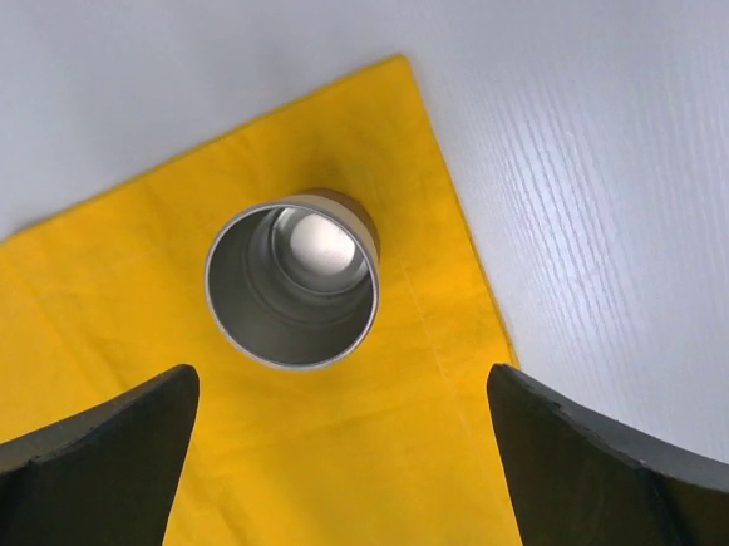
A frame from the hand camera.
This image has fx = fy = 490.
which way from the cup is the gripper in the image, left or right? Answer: Right
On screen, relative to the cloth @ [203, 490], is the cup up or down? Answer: Up
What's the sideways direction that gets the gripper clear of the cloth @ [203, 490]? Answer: Right
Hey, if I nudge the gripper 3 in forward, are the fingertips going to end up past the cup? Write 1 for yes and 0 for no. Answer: 0
